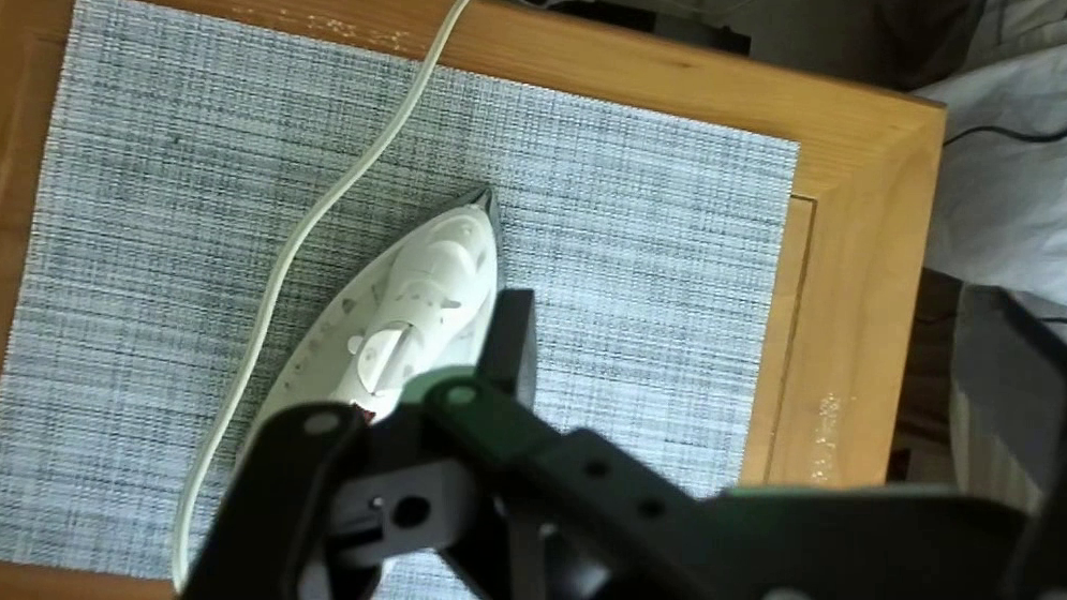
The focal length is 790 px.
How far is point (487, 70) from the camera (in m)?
0.494
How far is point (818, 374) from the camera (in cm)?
52.2
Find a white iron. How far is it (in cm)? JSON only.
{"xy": [403, 323], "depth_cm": 38.1}
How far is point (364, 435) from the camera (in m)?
0.108
